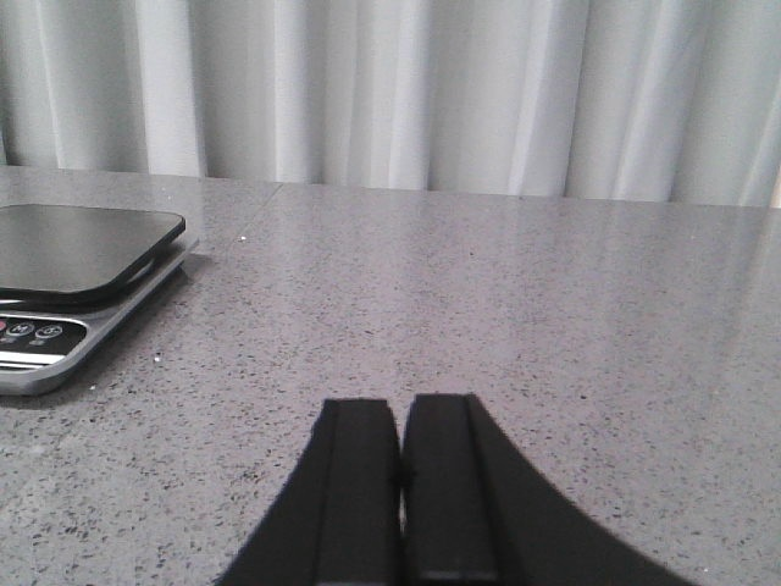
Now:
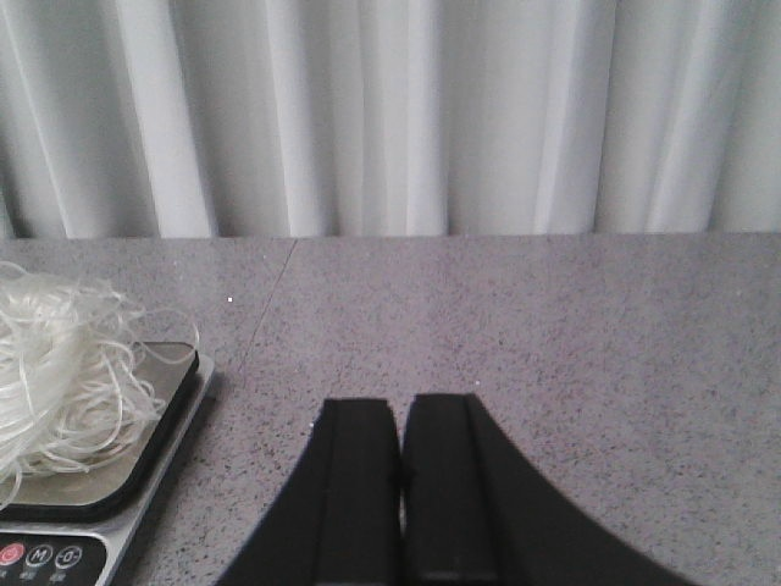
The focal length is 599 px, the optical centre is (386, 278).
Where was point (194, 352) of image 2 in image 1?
[181, 219]
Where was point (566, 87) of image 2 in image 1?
[543, 50]
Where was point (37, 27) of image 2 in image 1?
out of view
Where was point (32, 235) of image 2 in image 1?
[24, 164]
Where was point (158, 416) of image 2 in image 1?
[141, 249]
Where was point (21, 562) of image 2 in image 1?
[2, 332]
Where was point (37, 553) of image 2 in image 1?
[18, 327]
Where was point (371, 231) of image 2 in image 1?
[355, 182]
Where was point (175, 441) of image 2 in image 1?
[157, 275]
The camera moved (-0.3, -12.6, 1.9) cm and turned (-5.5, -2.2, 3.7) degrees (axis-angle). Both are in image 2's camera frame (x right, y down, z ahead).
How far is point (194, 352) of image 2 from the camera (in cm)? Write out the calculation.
In image 1: (181, 219)
Lens distortion: small
Without the rotation = (181, 219) rotated by (5.5, 2.2, -3.7) degrees = (199, 174)
Parallax in y = 174 - 352 = -178 px
Pixels from centre = 174 - 278 = -104 px
Depth = (focal length · move down - pixels from centre · move ahead) / parallax = (599 · (-12.6) - (-104) · 1.9) / (-178) = (-7547.4 - (-197.6)) / (-178) = -7349.8 / (-178) = 41.3 cm
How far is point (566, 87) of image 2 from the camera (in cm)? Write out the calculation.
In image 1: (543, 50)
Lens distortion: small
Without the rotation = (543, 50) rotated by (5.5, 2.2, -3.7) degrees = (557, -33)
Parallax in y = -33 - 87 = -120 px
Pixels from centre = -33 - 278 = -311 px
Depth = (focal length · move down - pixels from centre · move ahead) / parallax = (599 · (-12.6) - (-311) · 1.9) / (-120) = (-7547.4 - (-590.9)) / (-120) = -6956.5 / (-120) = 58.0 cm
